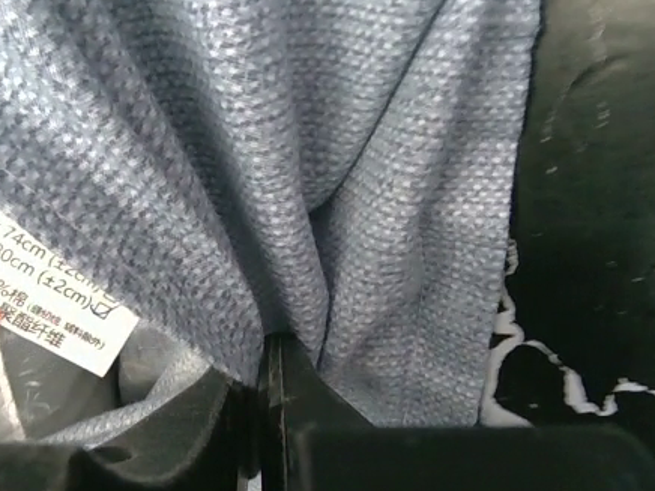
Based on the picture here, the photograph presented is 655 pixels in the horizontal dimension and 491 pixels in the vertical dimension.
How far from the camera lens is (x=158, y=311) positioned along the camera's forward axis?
108mm

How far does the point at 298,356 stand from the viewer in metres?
0.12

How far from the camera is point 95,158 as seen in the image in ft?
0.32

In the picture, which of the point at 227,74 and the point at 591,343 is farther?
the point at 591,343

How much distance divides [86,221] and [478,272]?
3.46 inches

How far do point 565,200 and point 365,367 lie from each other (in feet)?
0.20

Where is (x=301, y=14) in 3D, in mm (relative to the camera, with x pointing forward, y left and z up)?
(116, 5, 45)

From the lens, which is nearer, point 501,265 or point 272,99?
point 272,99

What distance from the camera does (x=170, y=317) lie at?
109 millimetres

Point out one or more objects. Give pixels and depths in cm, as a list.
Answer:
- cloth (263, 92): 10.7 cm

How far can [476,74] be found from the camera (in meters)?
0.13

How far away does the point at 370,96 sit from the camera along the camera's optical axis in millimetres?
124

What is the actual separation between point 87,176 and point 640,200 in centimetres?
10.6

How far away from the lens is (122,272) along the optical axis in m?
0.10

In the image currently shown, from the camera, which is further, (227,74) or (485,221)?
(485,221)

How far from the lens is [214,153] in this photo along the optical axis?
0.12m

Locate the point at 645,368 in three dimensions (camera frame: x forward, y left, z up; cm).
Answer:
(12.9, -6.9, -2.7)
